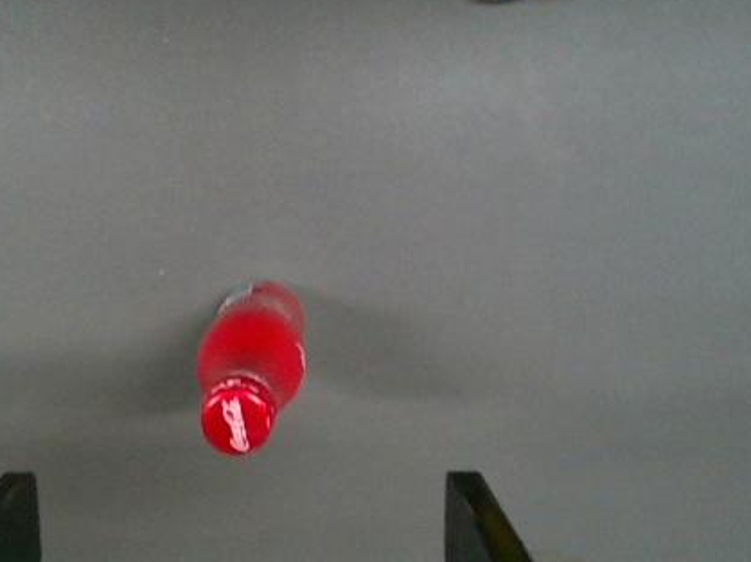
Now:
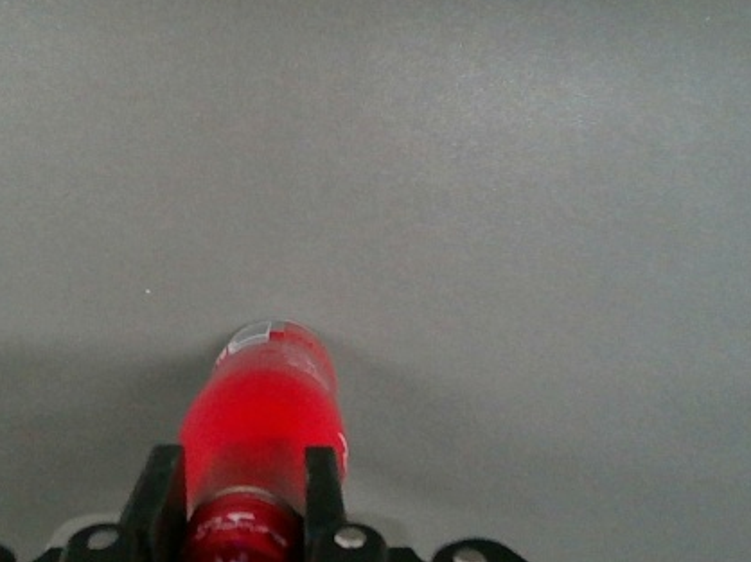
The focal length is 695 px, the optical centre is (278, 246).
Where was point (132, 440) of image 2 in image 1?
[164, 379]
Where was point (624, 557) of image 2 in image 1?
[528, 418]
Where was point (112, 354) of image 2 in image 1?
[142, 320]
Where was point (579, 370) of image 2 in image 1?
[478, 288]
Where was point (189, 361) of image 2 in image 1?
[198, 318]
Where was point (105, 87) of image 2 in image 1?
[110, 129]
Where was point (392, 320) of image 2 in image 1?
[339, 269]
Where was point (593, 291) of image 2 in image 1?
[482, 230]
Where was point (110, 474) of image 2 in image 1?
[152, 405]
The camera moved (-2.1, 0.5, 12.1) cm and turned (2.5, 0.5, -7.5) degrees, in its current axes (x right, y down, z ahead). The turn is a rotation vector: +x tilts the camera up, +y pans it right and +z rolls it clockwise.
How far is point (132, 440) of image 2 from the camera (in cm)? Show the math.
Match in image 1: (164, 379)
Lens distortion: small
Without the rotation = (164, 379) rotated by (-2.5, -0.5, 7.5) degrees = (138, 394)
Shift in y = 394 - 440 = -46 px
Pixels from centre = 394 - 246 = 148 px
Depth = (focal length * move down - pixels from centre * move ahead) / shift = (695 * 0.5 - 148 * 12.1) / (-46) = (347.5 - 1790.8) / (-46) = -1443.3 / (-46) = 31.4 cm
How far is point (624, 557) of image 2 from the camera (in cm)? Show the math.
Match in image 1: (528, 418)
Lens distortion: small
Without the rotation = (528, 418) rotated by (-2.5, -0.5, 7.5) degrees = (498, 481)
Shift in x = 498 - 624 = -126 px
Pixels from centre = 498 - 278 = 220 px
Depth = (focal length * move right - pixels from centre * move ahead) / shift = (695 * (-2.1) - 220 * 12.1) / (-126) = (-1459.5 - 2662) / (-126) = -4121.5 / (-126) = 32.7 cm
